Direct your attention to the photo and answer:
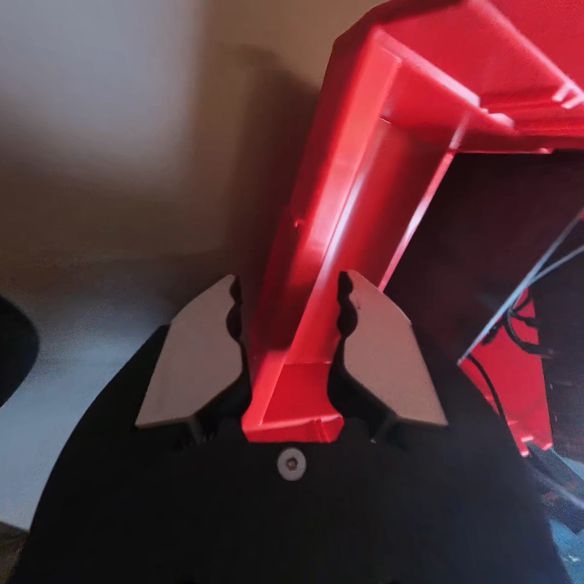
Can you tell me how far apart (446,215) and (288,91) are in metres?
0.117

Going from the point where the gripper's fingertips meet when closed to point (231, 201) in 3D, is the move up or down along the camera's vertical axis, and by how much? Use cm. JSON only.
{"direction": "up", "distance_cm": 4.2}

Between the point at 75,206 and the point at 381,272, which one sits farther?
the point at 381,272

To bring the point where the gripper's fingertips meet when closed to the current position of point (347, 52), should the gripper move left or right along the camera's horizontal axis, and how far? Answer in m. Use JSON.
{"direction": "right", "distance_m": 0.019}

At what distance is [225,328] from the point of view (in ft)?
0.294

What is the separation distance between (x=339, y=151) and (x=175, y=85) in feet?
0.261

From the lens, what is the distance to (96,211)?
12.0 cm

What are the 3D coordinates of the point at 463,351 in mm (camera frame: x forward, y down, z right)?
(143, 35, 100)

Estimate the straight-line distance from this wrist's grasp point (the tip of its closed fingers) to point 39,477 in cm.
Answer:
27.4

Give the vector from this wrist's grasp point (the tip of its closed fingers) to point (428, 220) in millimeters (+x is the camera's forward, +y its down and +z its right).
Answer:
(23, -40, 93)

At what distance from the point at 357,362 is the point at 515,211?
12.3 centimetres

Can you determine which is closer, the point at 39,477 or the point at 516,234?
the point at 516,234

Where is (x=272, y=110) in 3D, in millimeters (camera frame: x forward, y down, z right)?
(120, -89, -10)

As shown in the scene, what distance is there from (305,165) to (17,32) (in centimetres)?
11.1

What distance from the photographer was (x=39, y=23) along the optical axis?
0.087 meters

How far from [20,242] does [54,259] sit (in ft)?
0.044

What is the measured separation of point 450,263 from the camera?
15.2 cm

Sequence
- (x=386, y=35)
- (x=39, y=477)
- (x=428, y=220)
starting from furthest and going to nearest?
1. (x=39, y=477)
2. (x=428, y=220)
3. (x=386, y=35)

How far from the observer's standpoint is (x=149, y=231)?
132 millimetres

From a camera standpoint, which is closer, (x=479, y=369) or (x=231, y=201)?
(x=231, y=201)

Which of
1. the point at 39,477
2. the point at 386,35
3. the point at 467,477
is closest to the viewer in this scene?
the point at 467,477

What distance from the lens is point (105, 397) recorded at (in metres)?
0.066

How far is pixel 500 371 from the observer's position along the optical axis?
24.5cm

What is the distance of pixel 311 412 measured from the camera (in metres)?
0.185

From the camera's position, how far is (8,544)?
1.344m

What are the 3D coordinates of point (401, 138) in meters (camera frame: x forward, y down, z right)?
(0.135, -0.084, 0.060)

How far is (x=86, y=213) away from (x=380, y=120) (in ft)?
0.508
